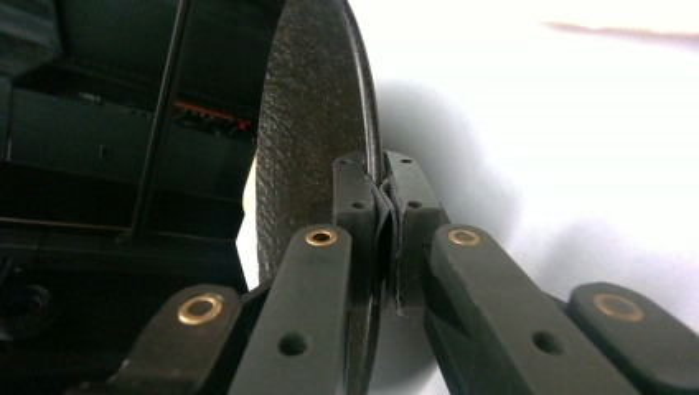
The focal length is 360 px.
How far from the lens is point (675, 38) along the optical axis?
3.72 inches

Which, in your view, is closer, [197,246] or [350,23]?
[350,23]

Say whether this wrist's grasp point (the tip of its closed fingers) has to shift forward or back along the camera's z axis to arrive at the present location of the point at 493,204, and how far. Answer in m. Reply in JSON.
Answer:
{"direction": "forward", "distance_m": 0.020}

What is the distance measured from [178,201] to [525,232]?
145.7cm

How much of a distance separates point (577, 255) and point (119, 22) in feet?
7.181

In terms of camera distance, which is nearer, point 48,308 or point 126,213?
point 48,308

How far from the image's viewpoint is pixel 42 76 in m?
1.465

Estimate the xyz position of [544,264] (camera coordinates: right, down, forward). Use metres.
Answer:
(0.062, 0.021, 0.112)

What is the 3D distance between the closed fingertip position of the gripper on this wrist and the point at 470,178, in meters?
0.050

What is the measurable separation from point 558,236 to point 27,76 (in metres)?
1.933

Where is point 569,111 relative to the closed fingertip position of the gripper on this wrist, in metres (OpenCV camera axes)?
(0.061, -0.030, 0.003)

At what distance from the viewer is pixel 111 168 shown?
1435 mm

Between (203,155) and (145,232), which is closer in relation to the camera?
(145,232)

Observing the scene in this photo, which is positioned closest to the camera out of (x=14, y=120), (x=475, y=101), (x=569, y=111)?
(x=569, y=111)

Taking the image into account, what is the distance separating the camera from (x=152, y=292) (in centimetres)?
95.8

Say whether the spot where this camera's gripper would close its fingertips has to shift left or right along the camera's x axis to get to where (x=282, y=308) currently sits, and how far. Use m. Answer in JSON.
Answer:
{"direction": "left", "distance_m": 0.021}

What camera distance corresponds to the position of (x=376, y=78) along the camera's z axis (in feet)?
0.709

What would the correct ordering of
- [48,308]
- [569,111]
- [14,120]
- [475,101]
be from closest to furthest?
1. [569,111]
2. [475,101]
3. [48,308]
4. [14,120]

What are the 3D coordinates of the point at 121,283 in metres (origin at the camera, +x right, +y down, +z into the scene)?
(-0.597, 0.225, 0.928)

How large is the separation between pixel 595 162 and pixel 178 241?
1075mm

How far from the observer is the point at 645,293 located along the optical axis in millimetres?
90

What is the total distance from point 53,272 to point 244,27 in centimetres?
128.5

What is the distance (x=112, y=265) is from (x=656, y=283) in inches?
43.61

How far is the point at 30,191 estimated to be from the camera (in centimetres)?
131.9

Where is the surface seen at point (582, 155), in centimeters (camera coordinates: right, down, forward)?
(7.1, -1.3, 10.8)

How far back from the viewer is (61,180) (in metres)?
1.387

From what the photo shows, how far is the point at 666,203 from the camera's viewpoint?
90 mm
